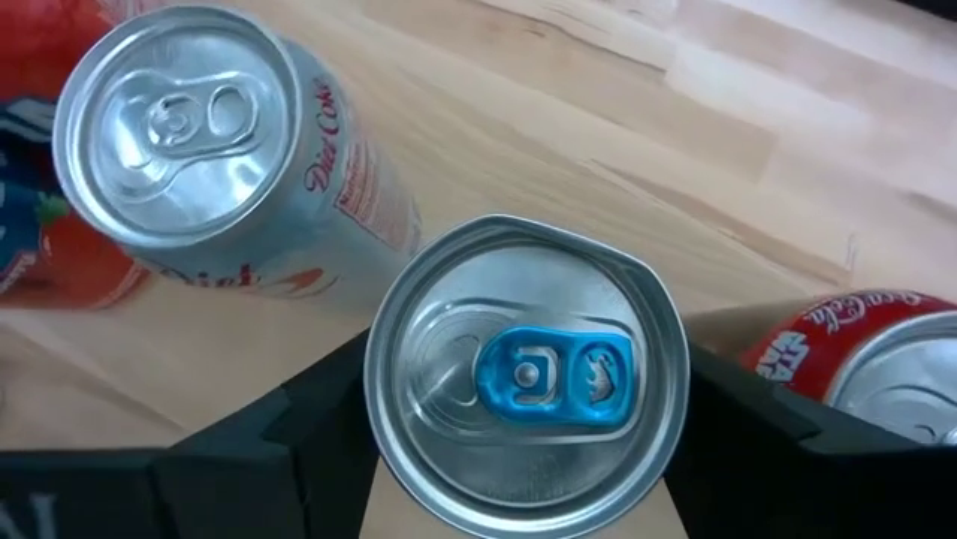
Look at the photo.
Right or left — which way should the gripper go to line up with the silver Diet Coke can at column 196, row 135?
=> Left
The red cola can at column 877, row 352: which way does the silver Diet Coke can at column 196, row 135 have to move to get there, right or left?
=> Right
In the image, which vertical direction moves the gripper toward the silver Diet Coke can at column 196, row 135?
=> Up
